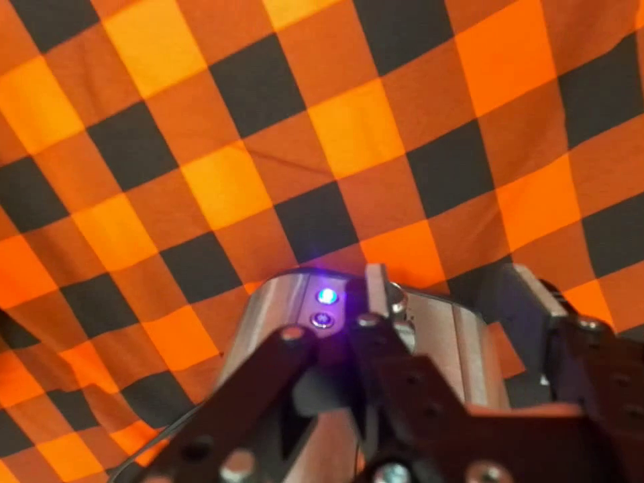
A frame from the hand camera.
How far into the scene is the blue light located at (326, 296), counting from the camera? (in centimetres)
27.2 centimetres
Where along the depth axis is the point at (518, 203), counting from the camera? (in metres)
0.272 metres
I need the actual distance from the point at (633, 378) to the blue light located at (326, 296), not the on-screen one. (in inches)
7.4 inches
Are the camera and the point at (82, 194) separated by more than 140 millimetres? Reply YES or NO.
YES
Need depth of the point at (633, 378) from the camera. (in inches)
3.7 inches
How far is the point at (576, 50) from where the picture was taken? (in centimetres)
23.5 centimetres
